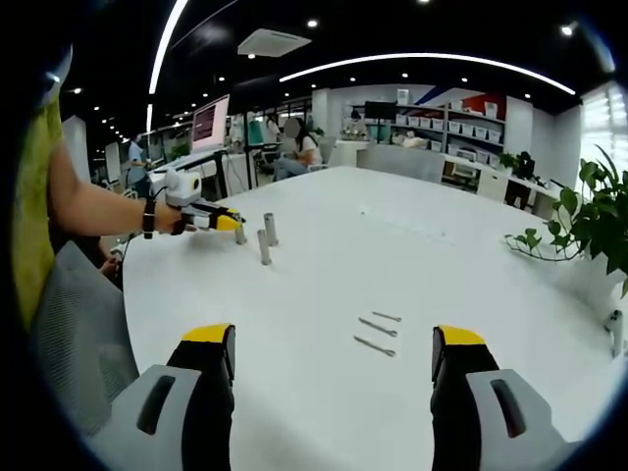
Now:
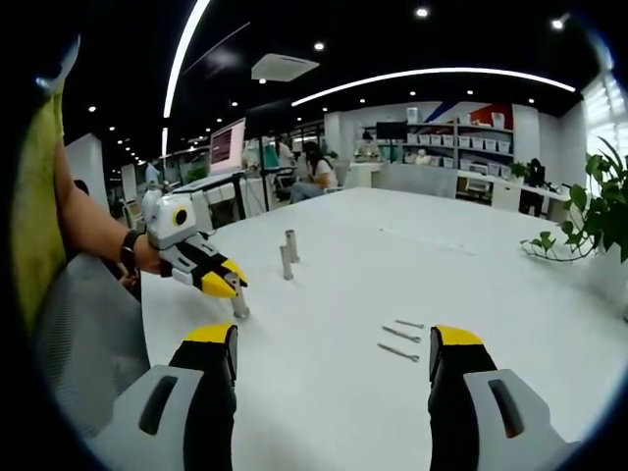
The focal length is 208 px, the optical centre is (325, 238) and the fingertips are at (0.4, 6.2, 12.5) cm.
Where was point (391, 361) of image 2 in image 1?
[368, 354]
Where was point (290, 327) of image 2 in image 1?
[267, 315]
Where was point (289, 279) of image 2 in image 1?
[267, 264]
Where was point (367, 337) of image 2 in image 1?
[344, 328]
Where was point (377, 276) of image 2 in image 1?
[356, 263]
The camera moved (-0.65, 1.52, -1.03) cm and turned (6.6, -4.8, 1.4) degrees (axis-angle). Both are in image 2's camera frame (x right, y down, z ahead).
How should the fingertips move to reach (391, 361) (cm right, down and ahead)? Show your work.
Match in image 1: (368, 354)
Lens distortion: too large to triangulate
Estimated depth ≈ 19.1 cm
Right of the camera ≈ 7.4 cm
Down from the camera ≈ 13.5 cm
Offset = (right, down, depth) − fingertips = (7.4, 13.5, 19.1) − (0.4, 6.2, 12.5) = (7.0, 7.3, 6.6) cm
Between the fingers? no
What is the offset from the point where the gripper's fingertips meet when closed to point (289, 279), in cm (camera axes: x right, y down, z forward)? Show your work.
Match in image 1: (267, 264)
Lens distortion: small
With the camera's turn undone = (267, 264) rotated by (-6.6, 4.8, -1.4) degrees = (285, 289)
Shift in y = 289 − 279 = 10 px
Pixels from centre = 289 − 238 = 51 px
Depth = (focal length × move down − pixels from centre × move ahead) ÷ shift = (208 × 1.52 − 51 × (-1.03)) ÷ 10 = (316.16 − (-52.53)) ÷ 10 = 368.69 ÷ 10 = 36.9 cm
Right of the camera ≈ -6.3 cm
Down from the camera ≈ 7.4 cm
Offset = (right, down, depth) − fingertips = (-6.3, 7.4, 36.9) − (0.4, 6.2, 12.5) = (-6.7, 1.2, 24.4) cm
Between the fingers? no
